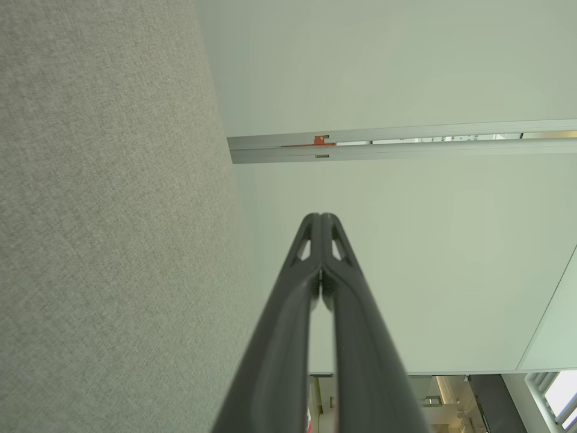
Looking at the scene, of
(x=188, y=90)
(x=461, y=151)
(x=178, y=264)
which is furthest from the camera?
(x=461, y=151)

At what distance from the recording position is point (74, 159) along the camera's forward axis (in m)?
0.171

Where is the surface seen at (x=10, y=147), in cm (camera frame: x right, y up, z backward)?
(-12.8, 3.2, -13.8)

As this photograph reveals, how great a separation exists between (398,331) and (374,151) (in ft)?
2.247

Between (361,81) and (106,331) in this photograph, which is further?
(361,81)

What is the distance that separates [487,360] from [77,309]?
4.521ft

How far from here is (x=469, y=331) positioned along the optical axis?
39.66 inches

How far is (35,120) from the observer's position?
0.149 m

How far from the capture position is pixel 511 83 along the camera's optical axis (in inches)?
22.83

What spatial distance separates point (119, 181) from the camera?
0.204 m

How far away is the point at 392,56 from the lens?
0.590 metres

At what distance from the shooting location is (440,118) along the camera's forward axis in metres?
0.639

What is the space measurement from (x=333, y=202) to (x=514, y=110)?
475mm

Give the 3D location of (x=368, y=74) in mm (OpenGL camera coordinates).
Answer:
(174, 311, -616)

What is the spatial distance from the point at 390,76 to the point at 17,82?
63.5 centimetres

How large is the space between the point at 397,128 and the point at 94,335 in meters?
0.670

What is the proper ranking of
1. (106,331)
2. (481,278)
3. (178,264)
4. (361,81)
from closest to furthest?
(106,331) → (178,264) → (361,81) → (481,278)

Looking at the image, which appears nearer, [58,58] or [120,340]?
[58,58]

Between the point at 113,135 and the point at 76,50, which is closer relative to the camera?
the point at 76,50

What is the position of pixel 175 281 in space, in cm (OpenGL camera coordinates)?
(-9.8, -5.6, -26.4)

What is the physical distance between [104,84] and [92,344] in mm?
161

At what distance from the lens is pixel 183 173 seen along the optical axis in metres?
0.280

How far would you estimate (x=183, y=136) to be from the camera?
0.282 m
